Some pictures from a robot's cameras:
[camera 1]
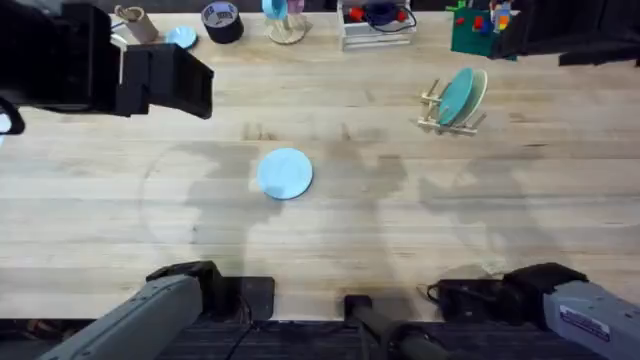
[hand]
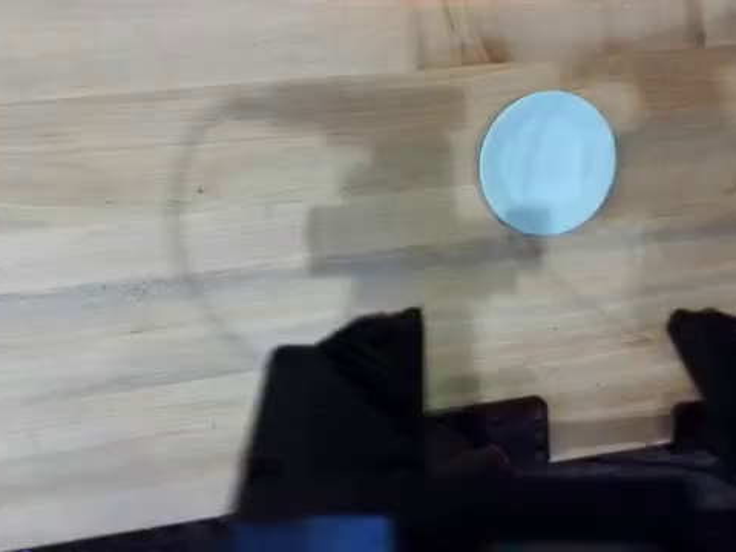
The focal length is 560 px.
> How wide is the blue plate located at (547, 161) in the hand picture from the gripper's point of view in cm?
11.6
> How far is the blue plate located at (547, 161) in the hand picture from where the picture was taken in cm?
45.8
